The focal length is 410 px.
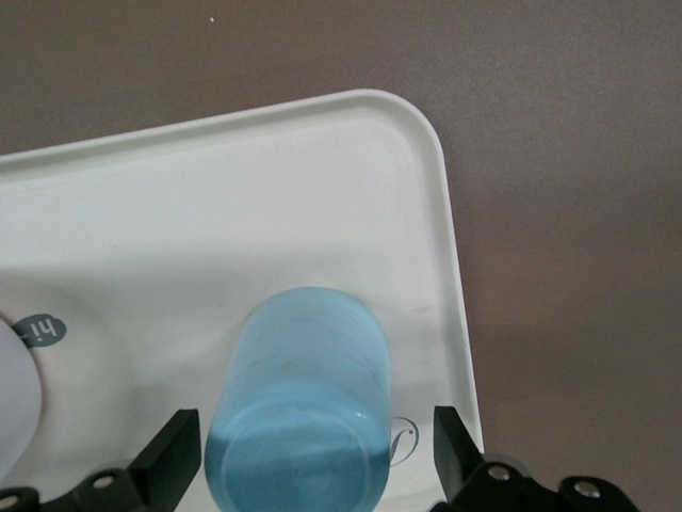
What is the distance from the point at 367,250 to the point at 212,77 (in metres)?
0.103

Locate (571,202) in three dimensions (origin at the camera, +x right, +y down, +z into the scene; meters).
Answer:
(0.109, -0.028, 0.196)

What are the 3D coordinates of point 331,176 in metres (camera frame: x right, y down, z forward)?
(-0.006, -0.038, 0.187)

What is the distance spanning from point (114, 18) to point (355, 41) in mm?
104

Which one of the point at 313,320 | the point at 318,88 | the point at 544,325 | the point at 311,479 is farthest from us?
the point at 544,325

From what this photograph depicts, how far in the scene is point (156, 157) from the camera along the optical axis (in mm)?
184

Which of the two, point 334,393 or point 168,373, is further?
point 168,373

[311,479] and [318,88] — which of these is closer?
[311,479]

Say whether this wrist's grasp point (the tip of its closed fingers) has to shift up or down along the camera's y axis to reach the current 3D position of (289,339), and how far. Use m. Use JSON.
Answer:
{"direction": "up", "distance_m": 0.034}

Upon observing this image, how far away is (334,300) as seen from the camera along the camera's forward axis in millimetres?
189

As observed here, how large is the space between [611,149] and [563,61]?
0.154 feet

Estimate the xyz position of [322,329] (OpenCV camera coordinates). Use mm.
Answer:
(-8, 26, 156)

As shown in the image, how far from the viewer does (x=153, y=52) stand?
178mm

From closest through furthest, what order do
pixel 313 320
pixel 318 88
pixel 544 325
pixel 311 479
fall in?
pixel 311 479, pixel 313 320, pixel 318 88, pixel 544 325

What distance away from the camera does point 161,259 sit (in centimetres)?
19.1

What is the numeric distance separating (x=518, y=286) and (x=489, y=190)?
0.049 metres

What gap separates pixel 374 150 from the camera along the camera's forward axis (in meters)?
0.186

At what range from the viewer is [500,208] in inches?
7.67

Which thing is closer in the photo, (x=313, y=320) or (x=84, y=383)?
(x=313, y=320)

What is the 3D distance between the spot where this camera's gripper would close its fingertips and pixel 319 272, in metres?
0.064

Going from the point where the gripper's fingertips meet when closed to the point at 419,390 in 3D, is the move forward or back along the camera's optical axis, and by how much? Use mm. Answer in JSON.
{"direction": "forward", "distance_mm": 42}

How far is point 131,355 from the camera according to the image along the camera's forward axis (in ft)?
0.647

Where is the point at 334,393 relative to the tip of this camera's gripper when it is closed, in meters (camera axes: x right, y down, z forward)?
(0.007, -0.024, -0.046)

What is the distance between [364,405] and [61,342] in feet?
0.521

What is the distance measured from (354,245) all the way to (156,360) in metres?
0.110

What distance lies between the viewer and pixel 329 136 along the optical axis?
0.184m

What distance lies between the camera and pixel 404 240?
0.633 ft
